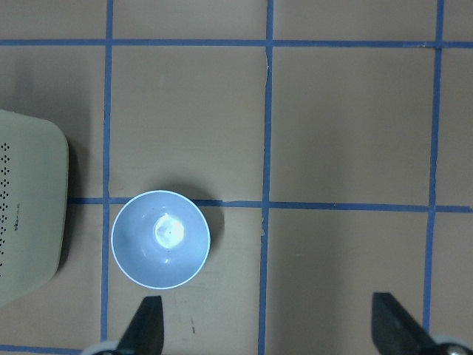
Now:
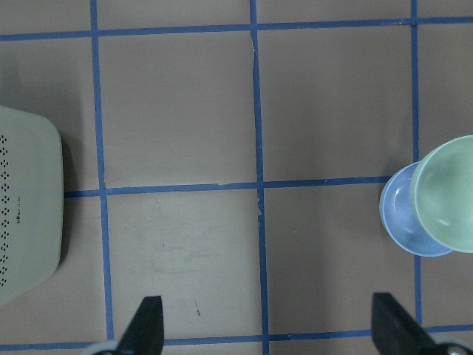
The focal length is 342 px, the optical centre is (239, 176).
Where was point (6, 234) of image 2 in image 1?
[1, 241]
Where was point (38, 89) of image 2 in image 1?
[50, 94]
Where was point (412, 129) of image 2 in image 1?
[429, 156]
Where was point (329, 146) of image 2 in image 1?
[339, 170]
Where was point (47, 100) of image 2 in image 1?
[58, 106]
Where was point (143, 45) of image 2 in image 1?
[155, 55]
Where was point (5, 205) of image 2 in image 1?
[3, 212]
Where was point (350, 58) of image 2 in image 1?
[368, 79]
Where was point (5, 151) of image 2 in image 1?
[7, 158]
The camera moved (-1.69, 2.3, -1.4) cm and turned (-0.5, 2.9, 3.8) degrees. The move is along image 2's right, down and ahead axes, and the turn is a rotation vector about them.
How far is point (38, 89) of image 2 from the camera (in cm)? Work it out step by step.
Same point in image 1: (50, 94)
Lens distortion: small
Without the rotation = (50, 94) rotated by (0.5, -2.9, -3.8) degrees = (21, 102)
Disparity in x = 21 - 38 = -17 px
Pixels from centre = 21 - 239 = -218 px
Depth = (focal length * move right - pixels from centre * move ahead) / disparity = (342 * (-1.69) - (-218) * (-1.4)) / (-17) = (-577.98 - 305.2) / (-17) = -883.18 / (-17) = 52.0 cm
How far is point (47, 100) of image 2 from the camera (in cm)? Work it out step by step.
Same point in image 1: (58, 106)
Lens distortion: small
Without the rotation = (58, 106) rotated by (0.5, -2.9, -3.8) degrees = (30, 114)
Disparity in x = 30 - 47 = -17 px
Pixels from centre = 30 - 239 = -209 px
Depth = (focal length * move right - pixels from centre * move ahead) / disparity = (342 * (-1.69) - (-209) * (-1.4)) / (-17) = (-577.98 - 292.6) / (-17) = -870.58 / (-17) = 51.2 cm
